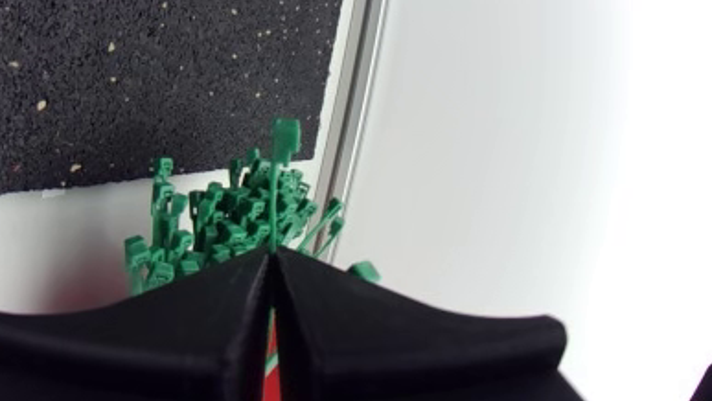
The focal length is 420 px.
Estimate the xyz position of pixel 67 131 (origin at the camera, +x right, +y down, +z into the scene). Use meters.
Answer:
(-0.128, -0.028, 0.153)

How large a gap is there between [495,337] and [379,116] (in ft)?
1.754

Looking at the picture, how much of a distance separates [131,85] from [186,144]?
65 mm

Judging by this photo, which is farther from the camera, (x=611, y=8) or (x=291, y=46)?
(x=611, y=8)

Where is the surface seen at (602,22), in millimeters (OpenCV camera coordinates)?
(350, -221, 464)

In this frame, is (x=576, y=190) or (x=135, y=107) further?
(x=576, y=190)

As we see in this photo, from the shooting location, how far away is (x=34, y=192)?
0.497ft

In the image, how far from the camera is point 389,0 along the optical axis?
525 millimetres

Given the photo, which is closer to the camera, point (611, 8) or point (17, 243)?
point (17, 243)

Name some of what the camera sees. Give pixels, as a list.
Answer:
- green cable ties [230,210]

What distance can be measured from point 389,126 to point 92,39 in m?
0.444

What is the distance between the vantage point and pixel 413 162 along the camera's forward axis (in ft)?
1.842

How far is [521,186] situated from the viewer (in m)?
0.529

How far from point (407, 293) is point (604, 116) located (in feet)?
1.198

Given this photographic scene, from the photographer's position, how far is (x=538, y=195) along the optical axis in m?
0.524

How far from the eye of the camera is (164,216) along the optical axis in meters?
0.153

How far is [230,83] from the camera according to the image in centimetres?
27.0

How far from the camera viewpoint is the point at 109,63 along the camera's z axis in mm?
165
